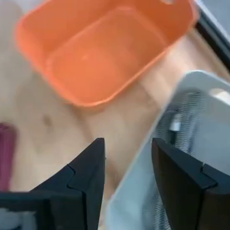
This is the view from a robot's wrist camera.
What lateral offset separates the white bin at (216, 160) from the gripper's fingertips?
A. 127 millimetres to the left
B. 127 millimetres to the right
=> B
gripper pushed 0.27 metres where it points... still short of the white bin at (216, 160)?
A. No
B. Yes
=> A
